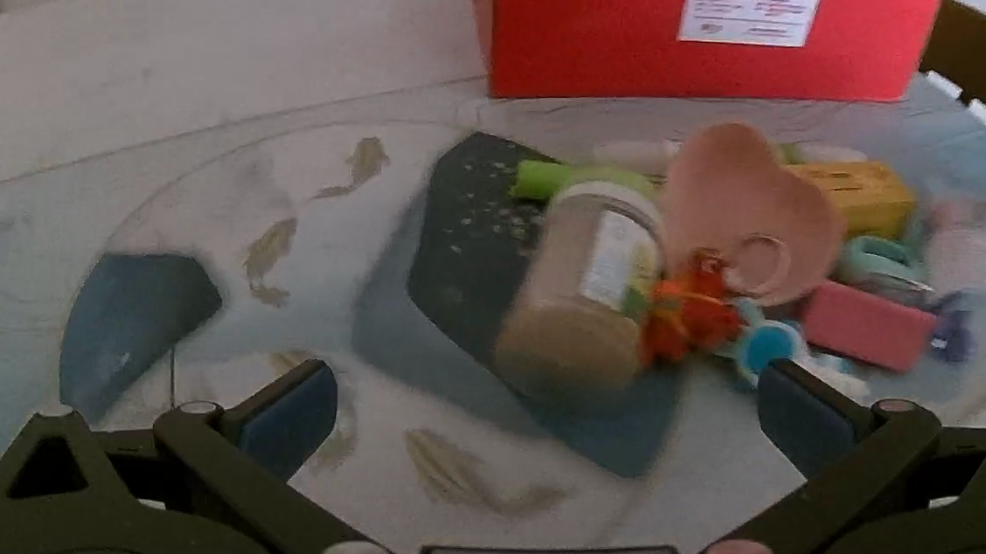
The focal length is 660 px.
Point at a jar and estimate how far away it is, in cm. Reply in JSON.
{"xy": [572, 330], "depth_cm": 18.0}
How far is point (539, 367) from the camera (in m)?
0.18
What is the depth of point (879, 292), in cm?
22.6
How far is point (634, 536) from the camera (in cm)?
16.0
